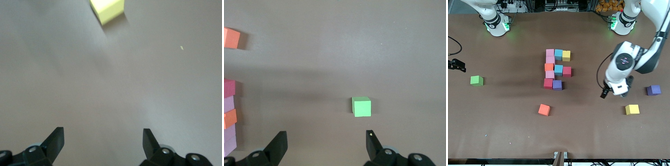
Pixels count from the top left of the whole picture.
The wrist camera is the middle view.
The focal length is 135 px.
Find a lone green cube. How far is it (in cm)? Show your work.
Location: (361, 106)
Edges: (361, 96), (362, 116)
Apparent size = √((362 − 361)² + (116 − 96)²) = 20 px
True size ≈ 7.8 cm
Depth = focal length × true size / apparent size = 135 × 7.8 / 20 = 52.6 cm
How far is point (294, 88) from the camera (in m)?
0.533
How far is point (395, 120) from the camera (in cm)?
55.3
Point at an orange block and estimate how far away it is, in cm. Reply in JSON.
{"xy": [230, 37], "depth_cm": 46.0}
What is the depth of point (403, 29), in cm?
49.0
